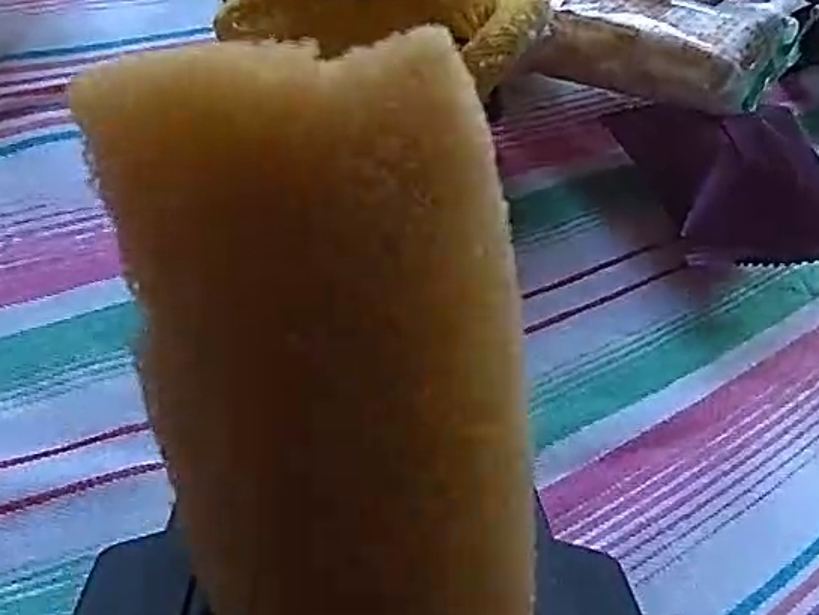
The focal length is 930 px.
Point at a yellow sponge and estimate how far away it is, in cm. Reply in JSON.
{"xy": [331, 423], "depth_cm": 6.6}
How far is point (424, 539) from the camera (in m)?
0.068
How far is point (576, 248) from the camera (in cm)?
20.2
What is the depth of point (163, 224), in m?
0.065
